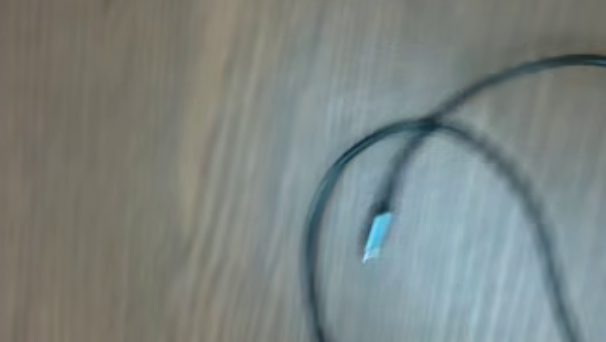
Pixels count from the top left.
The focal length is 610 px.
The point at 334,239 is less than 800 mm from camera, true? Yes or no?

yes

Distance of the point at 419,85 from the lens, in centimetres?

around 31.1 cm

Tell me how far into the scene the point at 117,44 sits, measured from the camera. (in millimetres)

around 367 mm

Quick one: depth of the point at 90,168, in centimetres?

around 38.6 cm

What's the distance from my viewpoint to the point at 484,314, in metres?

around 0.315 m

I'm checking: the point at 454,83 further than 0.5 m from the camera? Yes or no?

no

